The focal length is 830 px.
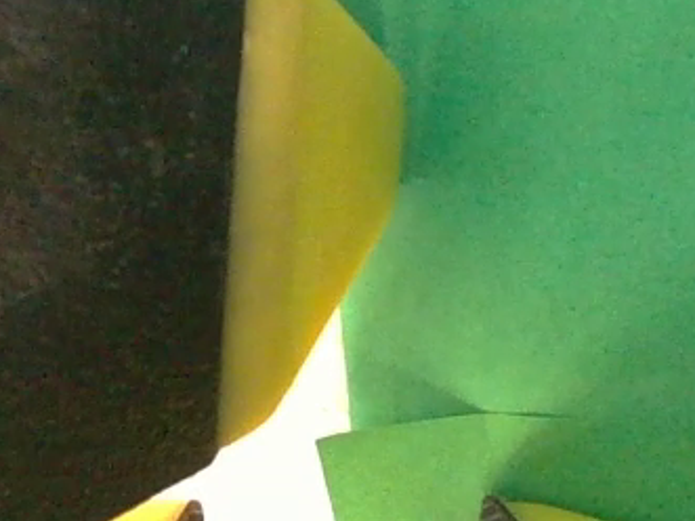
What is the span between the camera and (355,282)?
0.329 feet

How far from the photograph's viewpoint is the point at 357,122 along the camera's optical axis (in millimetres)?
69

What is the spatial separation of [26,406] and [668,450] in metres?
0.060

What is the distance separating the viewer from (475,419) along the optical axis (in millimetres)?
94

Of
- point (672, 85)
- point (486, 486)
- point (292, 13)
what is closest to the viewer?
point (292, 13)

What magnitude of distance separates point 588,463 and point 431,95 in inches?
1.66

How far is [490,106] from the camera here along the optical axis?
0.085 m

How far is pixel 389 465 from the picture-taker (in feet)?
0.336

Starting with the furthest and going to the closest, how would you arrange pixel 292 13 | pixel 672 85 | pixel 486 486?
1. pixel 486 486
2. pixel 672 85
3. pixel 292 13

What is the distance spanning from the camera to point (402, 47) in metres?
0.090

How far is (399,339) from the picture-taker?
0.321 ft

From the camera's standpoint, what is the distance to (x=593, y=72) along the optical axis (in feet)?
0.257

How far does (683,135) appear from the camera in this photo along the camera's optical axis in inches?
2.93

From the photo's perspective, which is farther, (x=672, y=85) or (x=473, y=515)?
(x=473, y=515)

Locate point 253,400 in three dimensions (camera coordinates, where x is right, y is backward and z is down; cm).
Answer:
(-0.7, -5.9, 1.0)

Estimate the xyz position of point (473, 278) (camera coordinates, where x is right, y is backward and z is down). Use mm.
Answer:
(14, -90, 2)

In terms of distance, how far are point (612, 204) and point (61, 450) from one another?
5.5 centimetres

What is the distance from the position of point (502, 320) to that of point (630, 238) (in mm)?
17

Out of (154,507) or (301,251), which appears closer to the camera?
(301,251)

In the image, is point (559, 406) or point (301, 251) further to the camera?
point (559, 406)

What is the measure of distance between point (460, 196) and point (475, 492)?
3.4cm

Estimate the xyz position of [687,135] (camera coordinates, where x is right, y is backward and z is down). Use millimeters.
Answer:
(31, -74, -11)

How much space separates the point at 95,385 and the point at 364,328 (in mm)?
52
